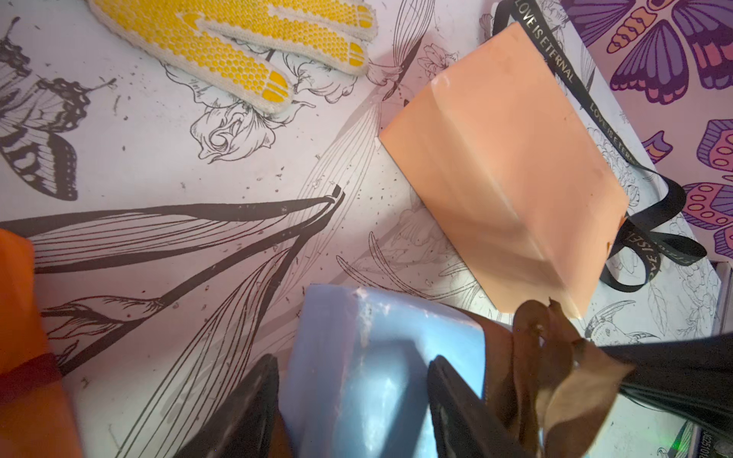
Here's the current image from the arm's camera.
What direction, left or right, puts the gripper in line with the black lettered ribbon located at (647, 242)? Answer: Right
What direction, left or right, puts the gripper in line with the bare peach box located at (490, 145)? Answer: Right
How far should the fingers shift up or down, in the wrist frame, to be in line with the bare peach box located at (490, 145) (millimetres)? Answer: Up 58 millimeters
